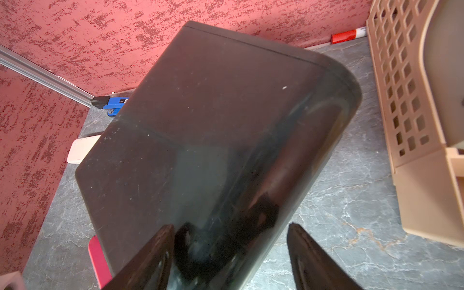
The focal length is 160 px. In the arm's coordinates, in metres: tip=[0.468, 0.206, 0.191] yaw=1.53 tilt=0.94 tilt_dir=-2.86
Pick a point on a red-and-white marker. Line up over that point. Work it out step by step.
Red-and-white marker: at (356, 33)
Spot straight below the gripper: (230, 234)
Gap right in the image ≈ 0.174 m
Gap up in the image ≈ 0.296 m
Image right, in the arm's axes = (cos(yaw), sin(yaw)) = (cos(1.53), sin(1.53)) = (0.041, 0.999)
Image up, in the arm's axes = (-sin(yaw), cos(yaw)) = (-0.999, 0.041)
Move = gap right × image right + gap up × image up = 0.174 × (0.041, 0.999) + 0.296 × (-0.999, 0.041) = (-0.289, 0.186) m
New position = tip + move = (0.468, 0.206) + (-0.289, 0.186) = (0.179, 0.392) m
Distance to move = √((-0.289)² + 0.186²) = 0.344 m
Lined up before moving (within 0.02 m)? 0.344 ≥ 0.02, so no
